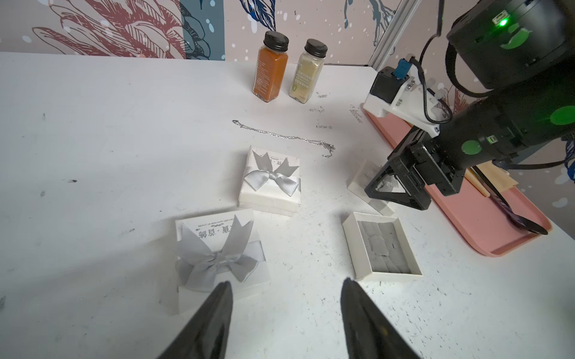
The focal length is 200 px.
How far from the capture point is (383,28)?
68.4 cm

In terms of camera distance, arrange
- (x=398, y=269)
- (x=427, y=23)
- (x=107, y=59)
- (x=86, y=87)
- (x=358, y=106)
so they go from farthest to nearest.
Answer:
(x=427, y=23), (x=358, y=106), (x=107, y=59), (x=86, y=87), (x=398, y=269)

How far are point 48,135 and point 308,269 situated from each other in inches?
13.59

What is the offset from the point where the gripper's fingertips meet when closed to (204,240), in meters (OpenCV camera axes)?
(-0.075, 0.006, 0.090)

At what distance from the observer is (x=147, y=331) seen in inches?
6.54

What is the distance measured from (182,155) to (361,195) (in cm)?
27.5

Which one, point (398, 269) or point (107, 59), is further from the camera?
point (107, 59)

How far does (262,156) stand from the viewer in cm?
26.7

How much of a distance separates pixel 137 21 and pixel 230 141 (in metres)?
0.288

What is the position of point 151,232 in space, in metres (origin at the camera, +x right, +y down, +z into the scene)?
(-0.140, 0.055, 0.211)

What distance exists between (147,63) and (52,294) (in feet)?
1.204

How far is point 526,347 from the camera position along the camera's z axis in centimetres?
25.1

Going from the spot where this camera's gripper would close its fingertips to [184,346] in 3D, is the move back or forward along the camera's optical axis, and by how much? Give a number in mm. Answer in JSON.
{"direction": "back", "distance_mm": 35}

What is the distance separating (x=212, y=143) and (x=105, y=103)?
6.42 inches

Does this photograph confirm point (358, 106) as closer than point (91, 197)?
No

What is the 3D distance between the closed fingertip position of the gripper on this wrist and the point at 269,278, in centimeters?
9.6

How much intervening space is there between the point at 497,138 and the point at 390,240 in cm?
14.9

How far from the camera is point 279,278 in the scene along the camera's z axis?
0.720 ft

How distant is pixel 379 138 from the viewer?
0.450 meters

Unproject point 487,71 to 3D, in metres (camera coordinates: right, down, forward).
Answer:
(0.171, -0.082, 0.171)

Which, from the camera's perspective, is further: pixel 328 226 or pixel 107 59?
pixel 107 59

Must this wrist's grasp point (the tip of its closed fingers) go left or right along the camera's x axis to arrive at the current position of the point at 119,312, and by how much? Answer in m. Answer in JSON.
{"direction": "left", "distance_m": 0.140}

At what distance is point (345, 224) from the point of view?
275mm

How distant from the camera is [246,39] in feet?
1.609

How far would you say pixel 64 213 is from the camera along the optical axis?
0.199 meters

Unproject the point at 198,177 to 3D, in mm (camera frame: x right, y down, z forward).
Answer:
(-115, 3, 264)

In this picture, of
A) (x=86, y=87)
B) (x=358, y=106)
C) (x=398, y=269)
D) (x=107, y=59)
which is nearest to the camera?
(x=398, y=269)
